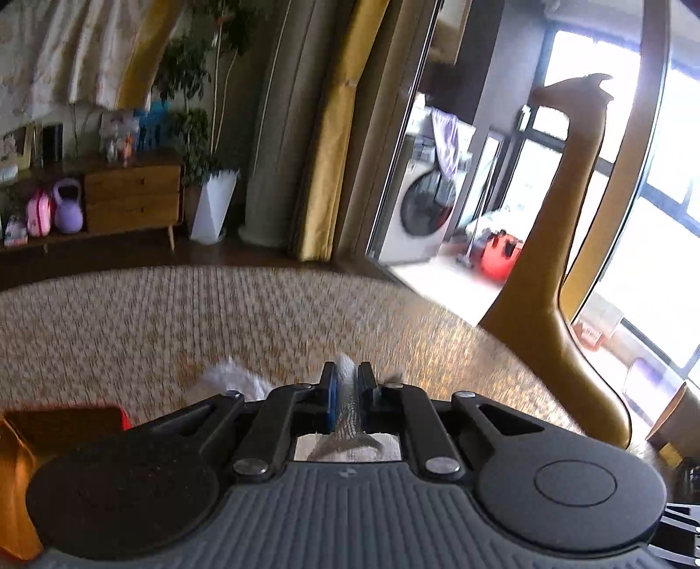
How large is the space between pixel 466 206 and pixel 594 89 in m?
1.942

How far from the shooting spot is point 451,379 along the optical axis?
0.560 m

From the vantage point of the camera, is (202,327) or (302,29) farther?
(302,29)

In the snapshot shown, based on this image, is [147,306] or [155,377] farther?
[147,306]

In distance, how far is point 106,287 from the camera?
524mm

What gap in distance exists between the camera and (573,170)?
679 millimetres

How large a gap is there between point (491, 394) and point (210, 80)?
1765mm

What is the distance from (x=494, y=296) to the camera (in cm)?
215.9

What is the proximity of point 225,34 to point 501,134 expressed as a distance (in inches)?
81.39

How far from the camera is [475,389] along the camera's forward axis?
548 mm

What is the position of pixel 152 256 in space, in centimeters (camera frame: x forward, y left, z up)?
(146.5, 99.9, 18.1)

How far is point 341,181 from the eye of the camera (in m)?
1.631

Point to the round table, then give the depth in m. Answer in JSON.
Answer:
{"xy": [131, 324], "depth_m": 0.474}

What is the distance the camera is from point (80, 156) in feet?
3.932

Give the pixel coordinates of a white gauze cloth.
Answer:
(348,407)

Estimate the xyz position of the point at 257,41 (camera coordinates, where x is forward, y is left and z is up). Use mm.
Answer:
(1302, 472, 1313)

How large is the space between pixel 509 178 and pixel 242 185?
221.8cm

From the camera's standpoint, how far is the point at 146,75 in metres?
1.120

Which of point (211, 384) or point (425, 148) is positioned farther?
point (425, 148)
